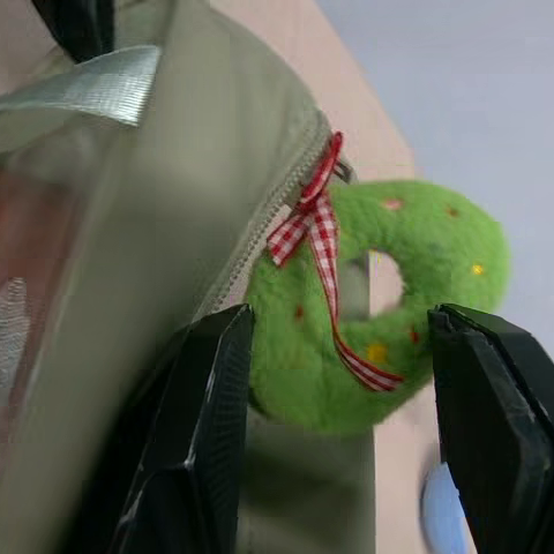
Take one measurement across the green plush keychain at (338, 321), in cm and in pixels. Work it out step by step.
Actual size ≈ 7.4 cm
Edges: (259, 409), (455, 193)
Size in the image = sqrt((455 - 259)^2 + (409 - 193)^2) = 292 px
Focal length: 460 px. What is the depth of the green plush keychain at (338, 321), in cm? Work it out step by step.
Depth = focal length * actual size / size in the image = 460 * 7.4 / 292 = 11.7 cm
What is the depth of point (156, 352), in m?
0.078
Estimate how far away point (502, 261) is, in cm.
11.2
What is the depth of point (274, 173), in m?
0.104
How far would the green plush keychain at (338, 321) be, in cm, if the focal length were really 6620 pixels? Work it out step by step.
Depth = focal length * actual size / size in the image = 6620 * 7.4 / 292 = 167.8 cm
